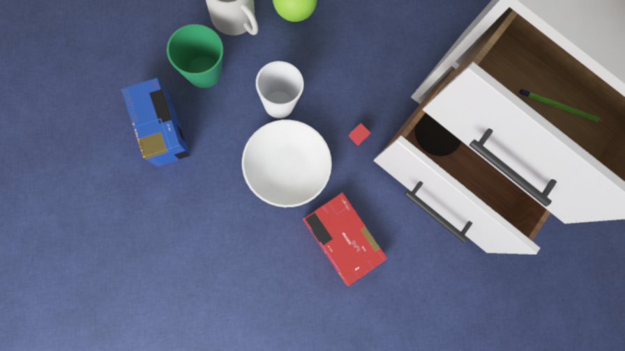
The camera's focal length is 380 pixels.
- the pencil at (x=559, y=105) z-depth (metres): 0.585
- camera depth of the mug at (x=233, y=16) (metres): 0.682
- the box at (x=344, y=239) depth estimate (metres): 0.661
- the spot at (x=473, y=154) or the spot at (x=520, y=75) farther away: spot at (x=473, y=154)
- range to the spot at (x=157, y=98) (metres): 0.627
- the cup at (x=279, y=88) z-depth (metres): 0.715
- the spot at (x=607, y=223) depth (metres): 0.748
